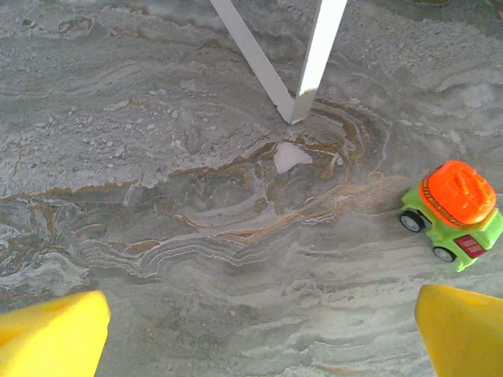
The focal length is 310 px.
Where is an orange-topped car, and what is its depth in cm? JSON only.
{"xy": [453, 202], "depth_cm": 13.9}
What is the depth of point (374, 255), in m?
0.165
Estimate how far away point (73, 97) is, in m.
0.181
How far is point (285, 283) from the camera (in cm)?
15.8
